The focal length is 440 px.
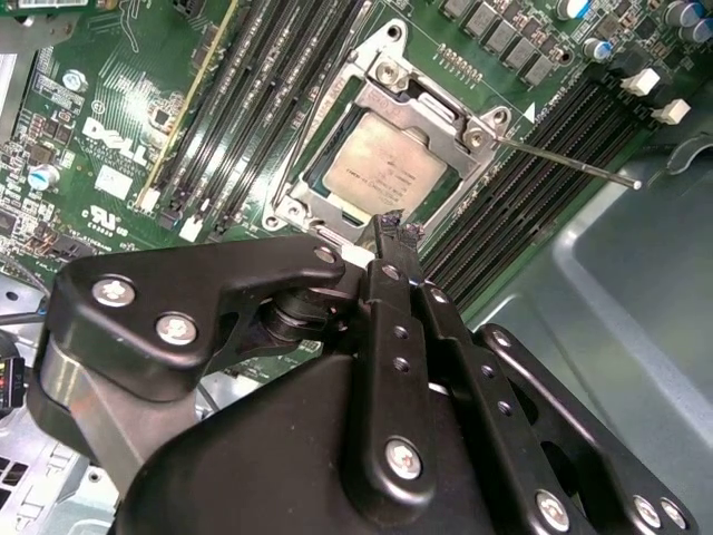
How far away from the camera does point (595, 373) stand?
0.166m

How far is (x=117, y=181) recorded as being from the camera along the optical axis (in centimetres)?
19.0

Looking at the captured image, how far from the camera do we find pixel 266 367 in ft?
0.827

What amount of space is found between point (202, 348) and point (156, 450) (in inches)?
0.64

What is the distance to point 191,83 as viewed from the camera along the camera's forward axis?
0.171 m

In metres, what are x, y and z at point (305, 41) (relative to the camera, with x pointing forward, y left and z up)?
(0.165, 0.018, 0.083)

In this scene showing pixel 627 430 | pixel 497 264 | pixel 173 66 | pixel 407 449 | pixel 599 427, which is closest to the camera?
pixel 407 449

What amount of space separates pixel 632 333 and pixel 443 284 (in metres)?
0.086

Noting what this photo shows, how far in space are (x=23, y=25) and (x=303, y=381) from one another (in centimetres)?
12.1

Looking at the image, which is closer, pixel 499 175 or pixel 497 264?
pixel 499 175

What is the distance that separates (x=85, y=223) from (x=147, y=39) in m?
0.088

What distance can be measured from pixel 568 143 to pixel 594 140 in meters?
0.011

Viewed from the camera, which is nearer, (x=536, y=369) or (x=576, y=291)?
(x=536, y=369)

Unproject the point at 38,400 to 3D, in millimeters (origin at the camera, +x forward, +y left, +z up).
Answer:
(76, 55, -24)

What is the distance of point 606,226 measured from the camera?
0.199m

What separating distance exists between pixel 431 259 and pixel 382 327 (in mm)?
128

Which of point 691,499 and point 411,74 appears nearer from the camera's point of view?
point 691,499

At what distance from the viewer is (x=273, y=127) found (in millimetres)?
180

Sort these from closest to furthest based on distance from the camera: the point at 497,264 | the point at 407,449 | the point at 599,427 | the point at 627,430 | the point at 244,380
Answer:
the point at 407,449 < the point at 599,427 < the point at 627,430 < the point at 497,264 < the point at 244,380

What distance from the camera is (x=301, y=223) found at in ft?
0.655

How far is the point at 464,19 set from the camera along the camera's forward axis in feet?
0.534

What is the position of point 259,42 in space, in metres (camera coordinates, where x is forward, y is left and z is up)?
(0.163, 0.036, 0.082)

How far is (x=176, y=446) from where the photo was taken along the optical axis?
0.060m
